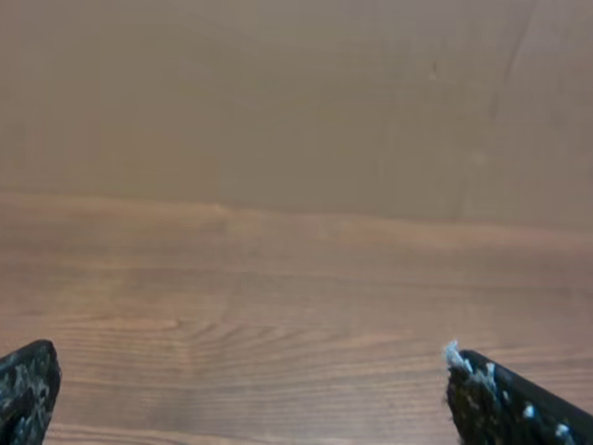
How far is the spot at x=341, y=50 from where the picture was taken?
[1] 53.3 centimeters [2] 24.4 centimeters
[1] 53.3 centimeters
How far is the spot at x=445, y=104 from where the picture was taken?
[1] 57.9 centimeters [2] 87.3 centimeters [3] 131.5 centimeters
[1] 57.9 centimeters
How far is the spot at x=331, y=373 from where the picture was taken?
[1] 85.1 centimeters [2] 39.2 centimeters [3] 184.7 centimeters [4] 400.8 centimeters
[2] 39.2 centimeters
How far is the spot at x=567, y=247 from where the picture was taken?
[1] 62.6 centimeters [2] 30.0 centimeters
[1] 62.6 centimeters
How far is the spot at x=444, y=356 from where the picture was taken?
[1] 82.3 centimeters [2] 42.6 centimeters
[2] 42.6 centimeters
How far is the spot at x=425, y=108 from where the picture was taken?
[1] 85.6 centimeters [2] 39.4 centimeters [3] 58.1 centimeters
[3] 58.1 centimeters
